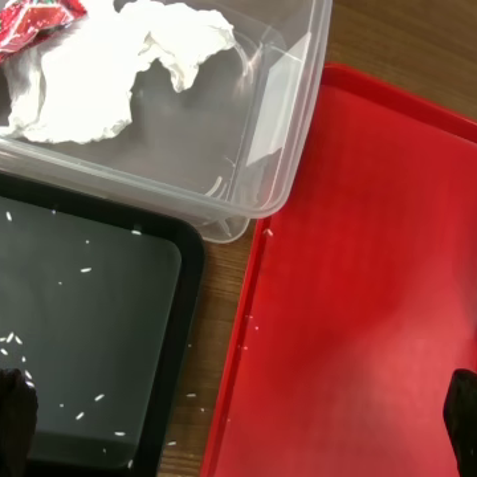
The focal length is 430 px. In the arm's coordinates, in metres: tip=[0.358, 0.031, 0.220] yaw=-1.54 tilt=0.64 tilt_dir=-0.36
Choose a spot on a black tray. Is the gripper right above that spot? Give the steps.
Black tray: at (102, 323)
Going straight down, the gripper lands at: (152, 323)
Offset right in the picture ≈ -0.035 m
Offset up in the picture ≈ 0.000 m
Picture right, in the arm's axes = (cos(yaw), sin(yaw)) = (cos(-1.54), sin(-1.54)) = (0.031, -1.000)
Picture up, in the arm's axes = (-sin(yaw), cos(yaw)) = (1.000, 0.031)
Move = offset right × picture right + offset up × picture up = -0.035 × (0.031, -1.000) + 0.000 × (1.000, 0.031) = (-0.001, 0.035) m
New position = tip + move = (0.358, 0.031) + (-0.001, 0.035) = (0.357, 0.066) m
Distance to move = √((-0.001)² + 0.035²) = 0.035 m
Lined up (within 0.02 m)? 0.035 ≥ 0.02, so no
